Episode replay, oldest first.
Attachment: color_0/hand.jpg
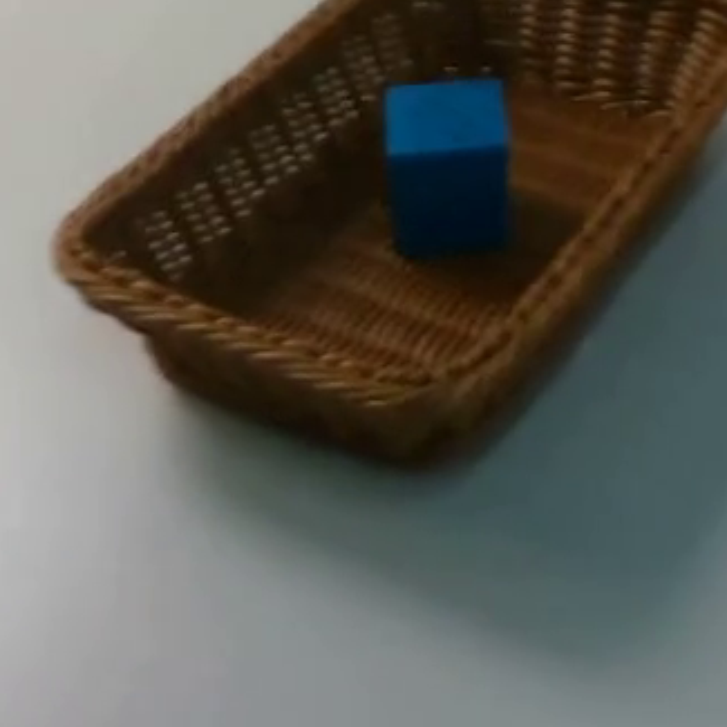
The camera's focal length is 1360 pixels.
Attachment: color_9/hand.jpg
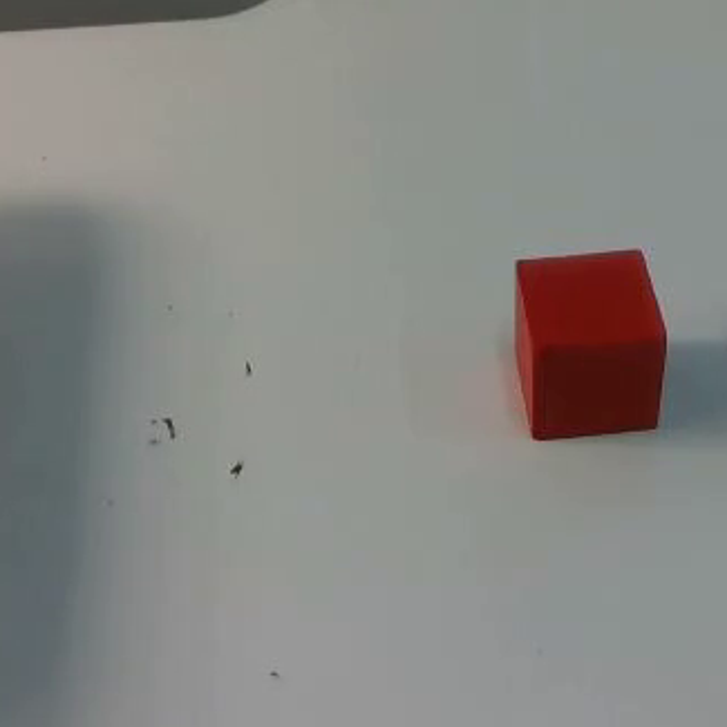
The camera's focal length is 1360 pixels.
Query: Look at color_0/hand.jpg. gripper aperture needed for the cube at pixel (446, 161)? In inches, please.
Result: My estimate is 2.0 in.
